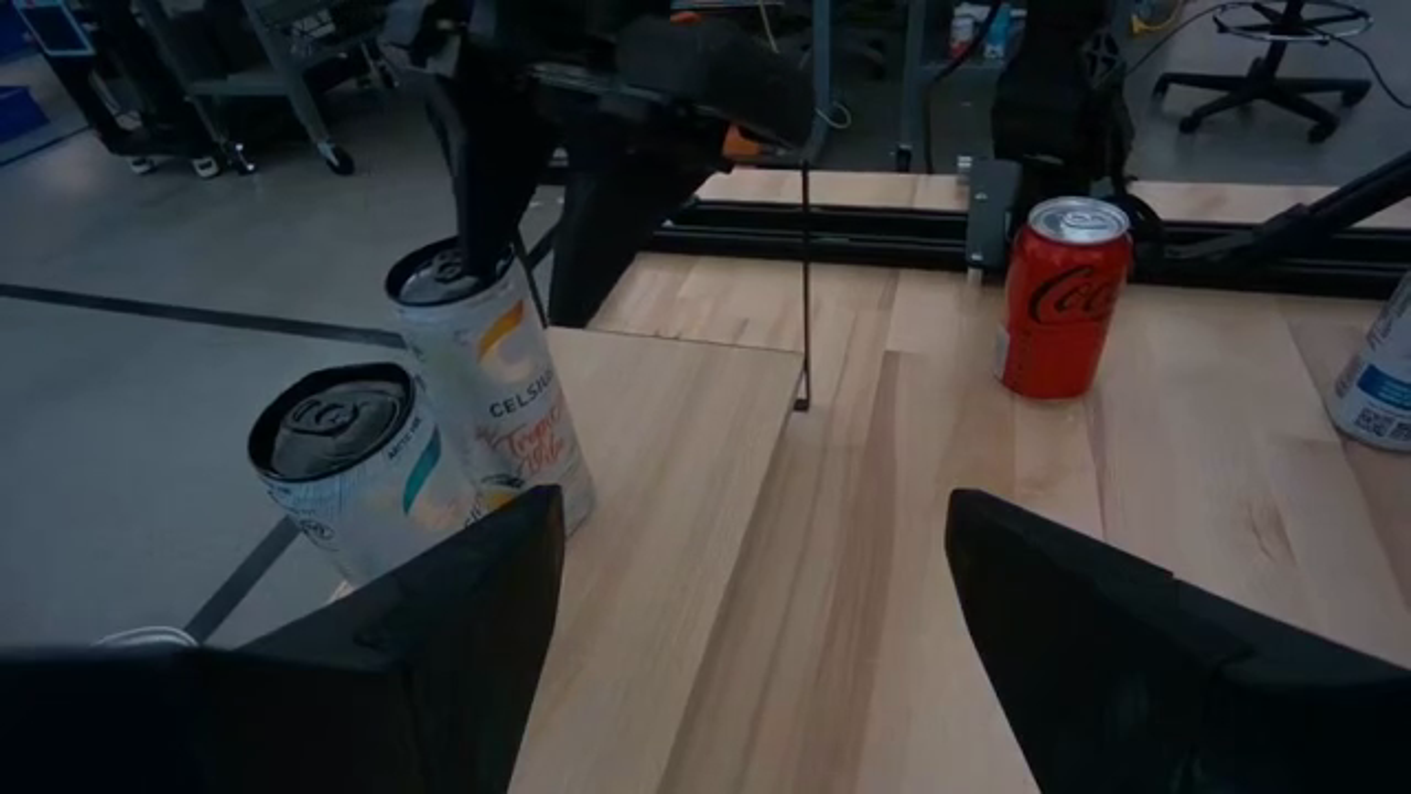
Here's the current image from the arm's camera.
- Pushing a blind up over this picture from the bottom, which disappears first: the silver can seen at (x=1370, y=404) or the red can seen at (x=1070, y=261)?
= the silver can
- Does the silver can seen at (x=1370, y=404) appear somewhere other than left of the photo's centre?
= yes
